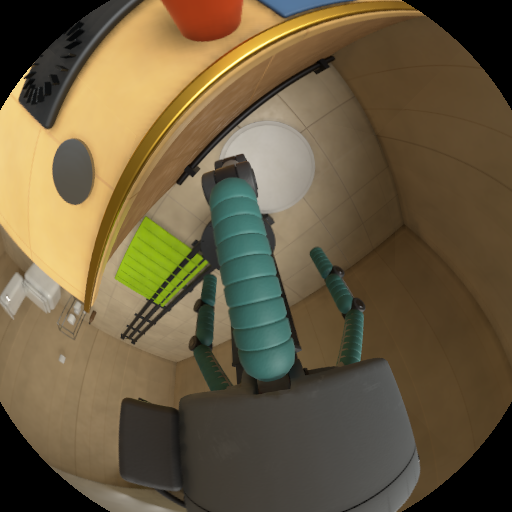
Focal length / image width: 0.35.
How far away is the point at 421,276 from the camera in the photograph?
100.7 cm

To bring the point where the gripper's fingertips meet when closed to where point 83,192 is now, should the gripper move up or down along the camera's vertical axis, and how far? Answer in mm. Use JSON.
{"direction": "up", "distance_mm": 63}

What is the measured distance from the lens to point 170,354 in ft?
8.396

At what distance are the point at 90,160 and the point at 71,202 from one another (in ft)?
0.241

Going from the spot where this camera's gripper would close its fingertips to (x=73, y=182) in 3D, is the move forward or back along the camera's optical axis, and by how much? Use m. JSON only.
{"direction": "back", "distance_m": 0.052}

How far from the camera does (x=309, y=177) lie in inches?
39.79

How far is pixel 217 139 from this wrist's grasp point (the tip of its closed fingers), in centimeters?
74.6

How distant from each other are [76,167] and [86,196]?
0.042m

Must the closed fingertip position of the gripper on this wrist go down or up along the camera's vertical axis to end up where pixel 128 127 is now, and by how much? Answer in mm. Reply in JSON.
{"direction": "up", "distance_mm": 114}

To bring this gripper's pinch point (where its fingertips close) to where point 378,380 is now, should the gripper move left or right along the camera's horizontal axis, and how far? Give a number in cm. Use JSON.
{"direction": "right", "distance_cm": 3.7}

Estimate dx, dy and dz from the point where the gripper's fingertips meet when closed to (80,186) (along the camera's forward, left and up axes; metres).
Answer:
(-0.045, 0.217, 0.069)

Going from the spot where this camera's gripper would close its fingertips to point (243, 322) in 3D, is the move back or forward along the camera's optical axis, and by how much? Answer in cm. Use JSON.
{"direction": "back", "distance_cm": 13.4}

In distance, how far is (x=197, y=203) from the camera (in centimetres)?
106.5

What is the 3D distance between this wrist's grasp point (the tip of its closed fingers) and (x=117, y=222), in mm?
183

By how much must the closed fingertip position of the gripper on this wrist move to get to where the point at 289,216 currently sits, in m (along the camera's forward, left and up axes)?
(1.026, -0.234, 0.258)

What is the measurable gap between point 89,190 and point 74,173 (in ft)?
0.117

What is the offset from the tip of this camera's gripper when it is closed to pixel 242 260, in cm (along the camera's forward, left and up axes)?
(-13.1, 0.3, -1.8)

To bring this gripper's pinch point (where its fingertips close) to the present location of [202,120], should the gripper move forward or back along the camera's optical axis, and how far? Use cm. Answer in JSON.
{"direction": "forward", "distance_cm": 8.2}

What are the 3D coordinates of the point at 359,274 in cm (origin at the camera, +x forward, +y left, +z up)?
(149.2, -98.8, -17.7)

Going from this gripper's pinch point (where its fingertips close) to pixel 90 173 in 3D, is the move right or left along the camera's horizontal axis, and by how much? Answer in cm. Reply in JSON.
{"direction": "left", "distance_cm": 19.2}
